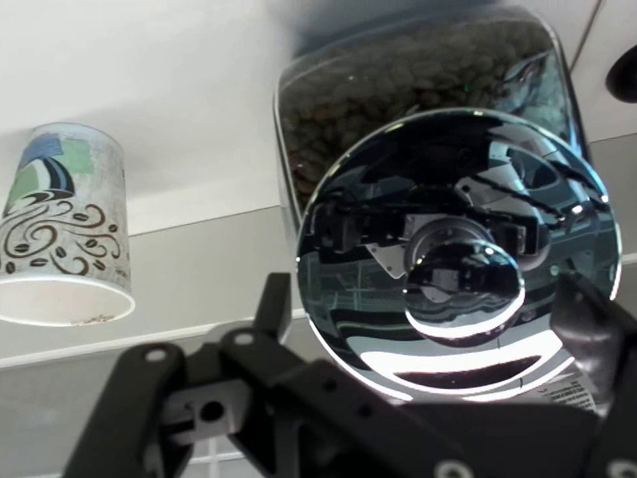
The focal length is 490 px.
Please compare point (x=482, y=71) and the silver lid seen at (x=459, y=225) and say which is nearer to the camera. The silver lid seen at (x=459, y=225).
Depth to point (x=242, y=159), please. 376 millimetres.
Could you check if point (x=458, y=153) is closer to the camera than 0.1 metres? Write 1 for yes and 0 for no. 0
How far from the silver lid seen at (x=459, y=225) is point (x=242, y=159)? 235 millimetres.
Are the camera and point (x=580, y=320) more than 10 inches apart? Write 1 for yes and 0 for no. 0
